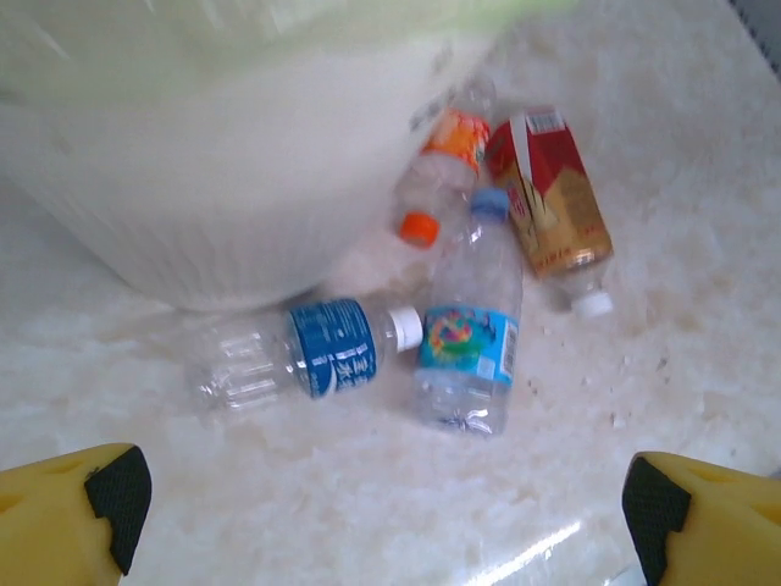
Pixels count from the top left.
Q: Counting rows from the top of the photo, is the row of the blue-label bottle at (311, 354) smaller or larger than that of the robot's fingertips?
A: Smaller
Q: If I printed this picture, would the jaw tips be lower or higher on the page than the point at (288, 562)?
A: Higher
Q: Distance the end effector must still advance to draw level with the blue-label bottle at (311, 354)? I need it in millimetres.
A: 187 millimetres
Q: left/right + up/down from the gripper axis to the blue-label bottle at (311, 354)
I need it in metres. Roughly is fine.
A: Left 0.05 metres, down 0.09 metres
